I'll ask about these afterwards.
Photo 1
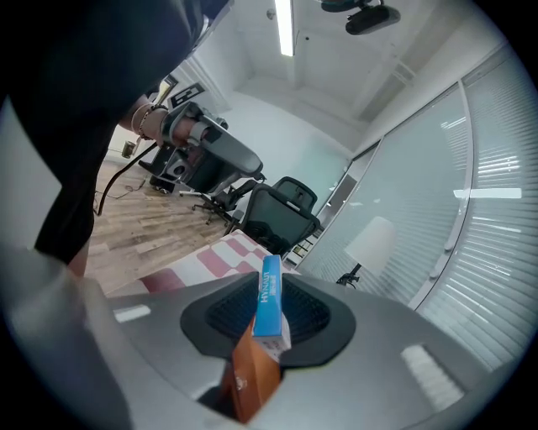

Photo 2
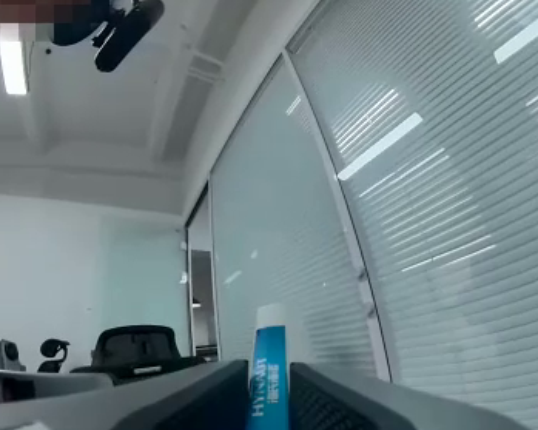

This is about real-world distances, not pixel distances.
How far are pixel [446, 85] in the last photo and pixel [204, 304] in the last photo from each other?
Roughly 228.8 cm

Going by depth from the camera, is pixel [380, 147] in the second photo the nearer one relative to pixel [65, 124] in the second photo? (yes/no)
Yes

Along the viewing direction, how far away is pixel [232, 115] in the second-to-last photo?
Roughly 249.2 cm

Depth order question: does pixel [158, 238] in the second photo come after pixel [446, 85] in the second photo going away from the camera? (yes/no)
Yes

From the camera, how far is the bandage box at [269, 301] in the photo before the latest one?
Roughly 9.4 cm

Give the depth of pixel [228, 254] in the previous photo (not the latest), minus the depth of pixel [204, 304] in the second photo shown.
-172.6 cm

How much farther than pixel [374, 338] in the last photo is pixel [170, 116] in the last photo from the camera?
Roughly 179.0 cm

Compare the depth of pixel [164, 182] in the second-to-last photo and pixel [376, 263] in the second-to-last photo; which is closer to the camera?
Pixel [376, 263] in the second-to-last photo

